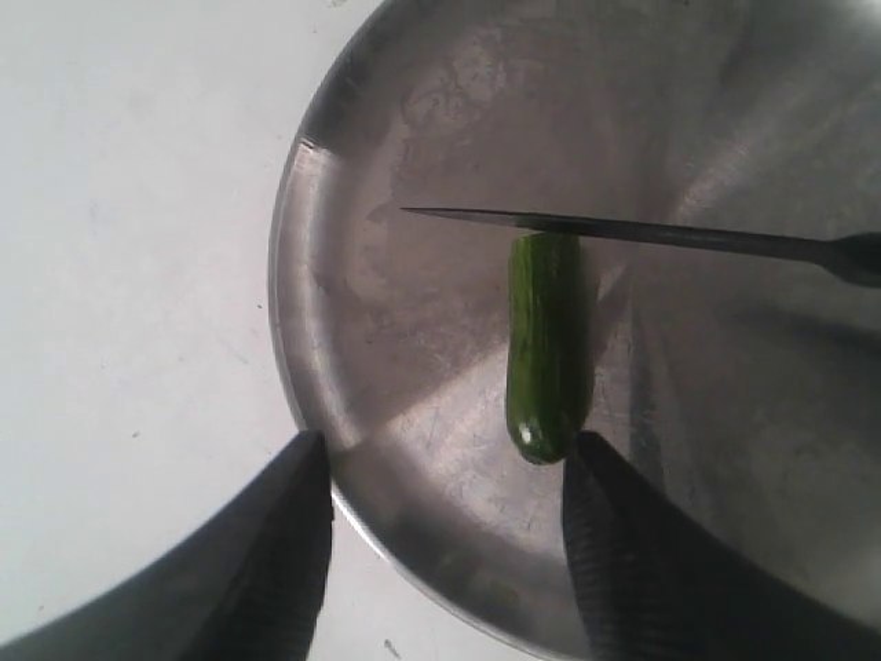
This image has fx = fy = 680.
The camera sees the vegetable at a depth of 21.1 centimetres.
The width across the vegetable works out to 2.6 centimetres.
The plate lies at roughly 23.1 centimetres from the camera.
